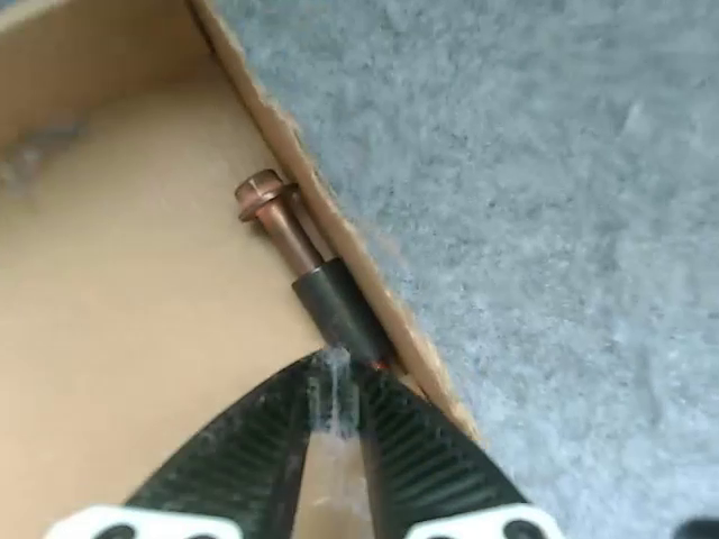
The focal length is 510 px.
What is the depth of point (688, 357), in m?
0.17
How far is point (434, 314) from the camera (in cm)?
17.0
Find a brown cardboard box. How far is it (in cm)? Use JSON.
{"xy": [146, 305], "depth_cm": 17.2}
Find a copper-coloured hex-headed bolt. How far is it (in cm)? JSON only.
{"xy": [261, 193], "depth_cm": 15.9}
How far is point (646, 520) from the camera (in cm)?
17.2
